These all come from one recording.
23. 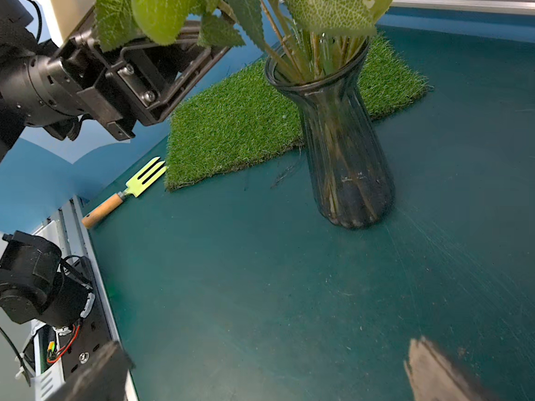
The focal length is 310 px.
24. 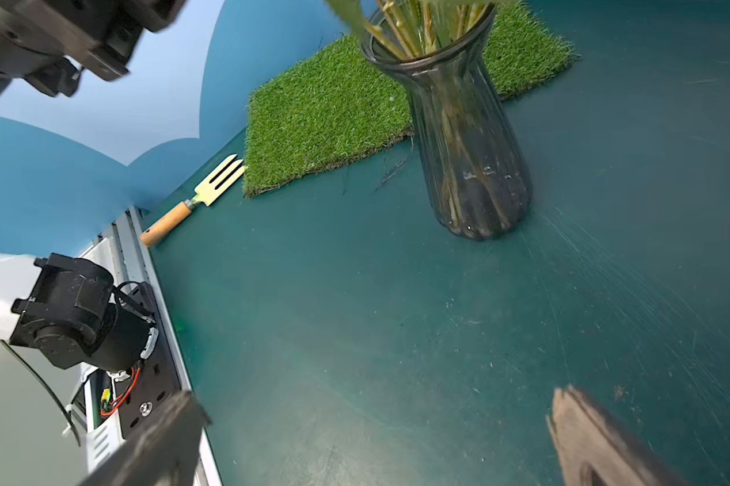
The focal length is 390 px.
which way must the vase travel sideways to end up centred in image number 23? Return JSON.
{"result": "left"}
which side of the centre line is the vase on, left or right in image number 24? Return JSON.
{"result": "right"}
